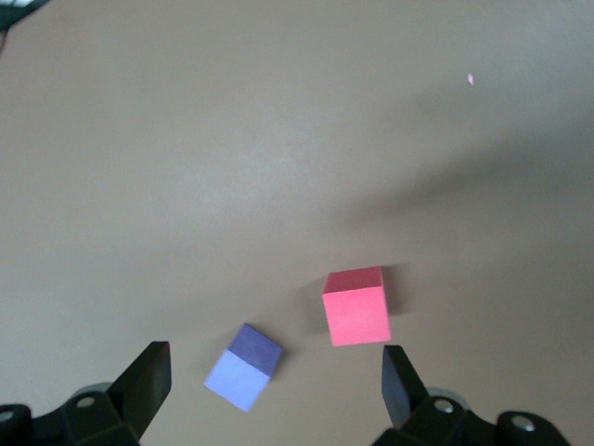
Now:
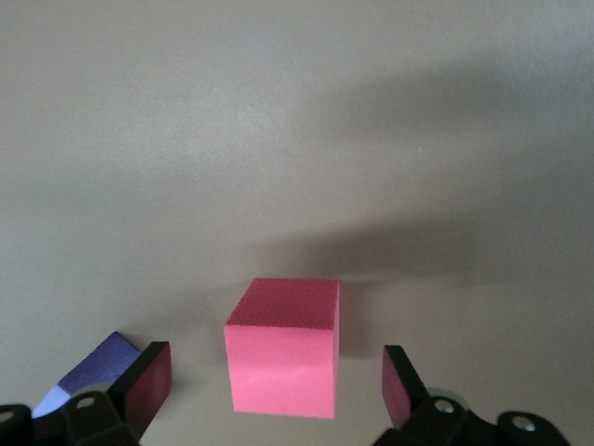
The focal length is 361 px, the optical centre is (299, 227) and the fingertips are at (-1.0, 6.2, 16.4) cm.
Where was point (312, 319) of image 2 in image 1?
[369, 283]
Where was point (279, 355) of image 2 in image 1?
[355, 306]
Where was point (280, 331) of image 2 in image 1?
[353, 292]
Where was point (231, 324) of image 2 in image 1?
[326, 293]
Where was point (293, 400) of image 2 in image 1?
[366, 332]
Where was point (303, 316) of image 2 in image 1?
[364, 283]
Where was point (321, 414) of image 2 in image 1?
[383, 339]
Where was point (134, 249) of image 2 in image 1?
[254, 267]
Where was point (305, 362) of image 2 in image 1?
[370, 307]
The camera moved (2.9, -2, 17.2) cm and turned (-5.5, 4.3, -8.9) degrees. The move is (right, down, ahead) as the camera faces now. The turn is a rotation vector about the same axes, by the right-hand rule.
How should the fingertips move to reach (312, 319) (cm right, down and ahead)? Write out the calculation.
Match in image 1: (369, 283)
Lens distortion: small
Without the rotation = (369, 283) rotated by (5.5, -4.3, 8.9) degrees = (334, 255)
Parallax in y = 255 − 319 = -64 px
Pixels from centre = 255 − 227 = 28 px
Depth = (focal length × move down − pixels from centre × move ahead) ÷ parallax = (361 × (-2) − 28 × 17.2) ÷ (-64) = (-722 − 481.6) ÷ (-64) = -1203.6 ÷ (-64) = 18.8 cm
Right of the camera = (x − centre x) × depth ÷ focal length = (312 − 299) × 18.8 ÷ 361 = 0.7 cm
Down from the camera = (y − centre y) × depth ÷ focal length = (319 − 227) × 18.8 ÷ 361 = 4.8 cm
Offset = (right, down, depth) − fingertips = (0.7, 4.8, 18.8) − (-1.0, 6.2, 16.4) = (1.7, -1.4, 2.4) cm
Between the fingers? no
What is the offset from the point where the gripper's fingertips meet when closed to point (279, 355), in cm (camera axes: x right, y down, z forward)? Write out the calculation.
Match in image 1: (355, 306)
Lens distortion: small
Without the rotation = (355, 306) rotated by (5.5, -4.3, 8.9) degrees = (317, 275)
Parallax in y = 275 − 355 = -80 px
Pixels from centre = 275 − 227 = 48 px
Depth = (focal length × move down − pixels from centre × move ahead) ÷ parallax = (361 × (-2) − 48 × 17.2) ÷ (-80) = (-722 − 825.6) ÷ (-80) = -1547.6 ÷ (-80) = 19.3 cm
Right of the camera = (x − centre x) × depth ÷ focal length = (279 − 299) × 19.3 ÷ 361 = -1.1 cm
Down from the camera = (y − centre y) × depth ÷ focal length = (355 − 227) × 19.3 ÷ 361 = 6.8 cm
Offset = (right, down, depth) − fingertips = (-1.1, 6.8, 19.3) − (-1.0, 6.2, 16.4) = (-0.1, 0.6, 2.9) cm
Between the fingers? no
